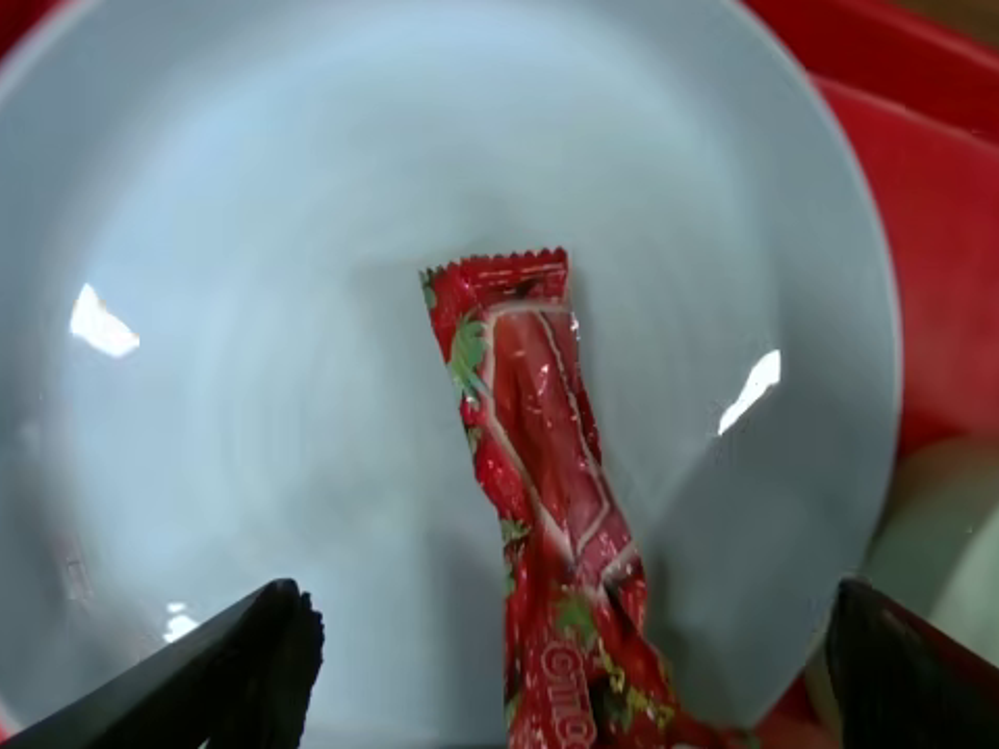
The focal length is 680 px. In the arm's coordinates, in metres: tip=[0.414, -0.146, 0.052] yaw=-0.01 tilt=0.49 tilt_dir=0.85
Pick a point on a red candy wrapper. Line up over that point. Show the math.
Red candy wrapper: pixel (540, 450)
Spot straight below the gripper: (508, 536)
Gap right in the image ≈ 0.006 m
Gap up in the image ≈ 0.016 m
Image right, in the arm's axes = (cos(yaw), sin(yaw)) = (cos(-0.01), sin(-0.01)) = (1.000, -0.010)
Image up, in the arm's axes = (-sin(yaw), cos(yaw)) = (0.010, 1.000)
Move = gap right × image right + gap up × image up = 0.006 × (1.000, -0.010) + 0.016 × (0.010, 1.000) = (0.006, 0.016) m
New position = tip + move = (0.414, -0.146) + (0.006, 0.016) = (0.420, -0.130) m
Length of the move = √(0.006² + 0.016²) = 0.017 m
Lined up before the move (within 0.02 m)? 0.017 < 0.02, so yes
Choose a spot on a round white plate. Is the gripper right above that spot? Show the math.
Round white plate: pixel (219, 375)
Spot straight below the gripper: (508, 536)
Gap right in the image ≈ -0.052 m
Gap up in the image ≈ 0.029 m
Image right, in the arm's axes = (cos(yaw), sin(yaw)) = (cos(-0.01), sin(-0.01)) = (1.000, -0.010)
Image up, in the arm's axes = (-sin(yaw), cos(yaw)) = (0.010, 1.000)
Move = gap right × image right + gap up × image up = -0.052 × (1.000, -0.010) + 0.029 × (0.010, 1.000) = (-0.052, 0.030) m
New position = tip + move = (0.414, -0.146) + (-0.052, 0.030) = (0.362, -0.116) m
Length of the move = √((-0.052)² + 0.030²) = 0.060 m
Lined up (within 0.02 m)? 0.060 ≥ 0.02, so no
